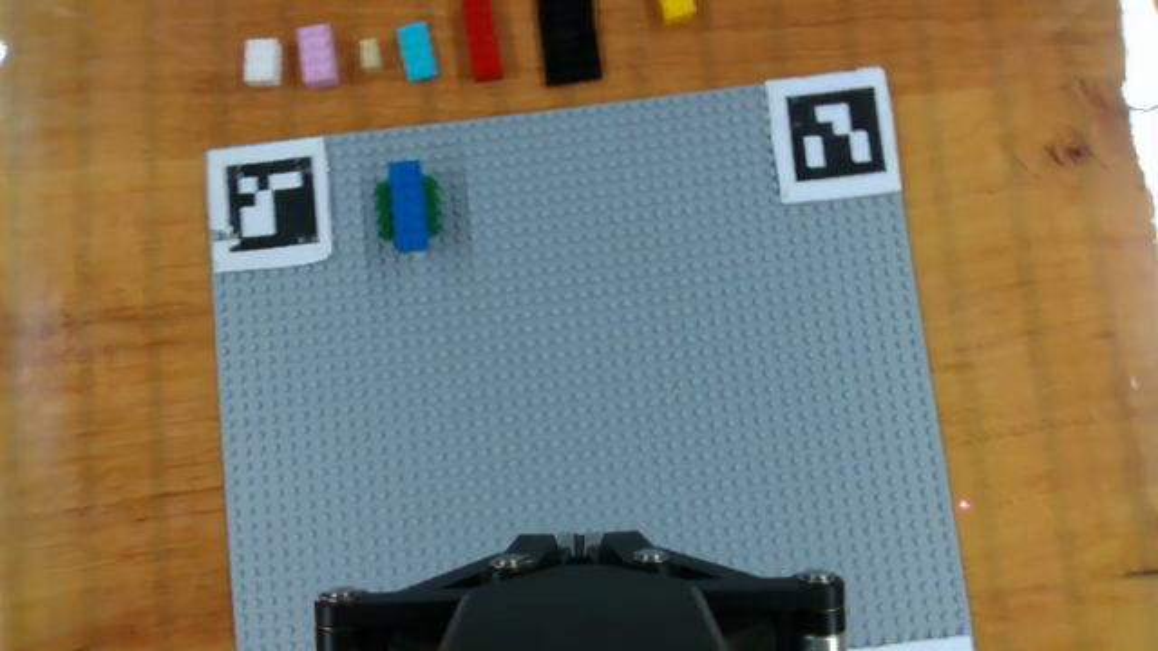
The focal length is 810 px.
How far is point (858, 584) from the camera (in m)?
0.43
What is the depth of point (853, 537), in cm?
42.9
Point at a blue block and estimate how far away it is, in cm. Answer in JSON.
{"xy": [408, 192], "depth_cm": 43.7}
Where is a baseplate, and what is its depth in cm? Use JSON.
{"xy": [637, 364], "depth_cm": 44.4}
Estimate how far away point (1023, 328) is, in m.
0.44
